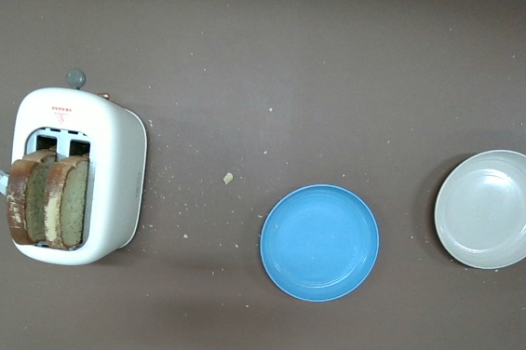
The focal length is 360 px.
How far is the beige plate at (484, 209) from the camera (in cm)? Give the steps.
Actual span ≈ 19.4 cm
Opposite edges: (479, 153), (479, 268)
Span in the image = 268 - 153 = 115 px
Distance from the camera = focal length · actual span / span in the image = 360 · 19.4 / 115 = 60.7 cm
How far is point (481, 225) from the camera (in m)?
0.612
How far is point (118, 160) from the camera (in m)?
0.462
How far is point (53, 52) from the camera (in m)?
0.578
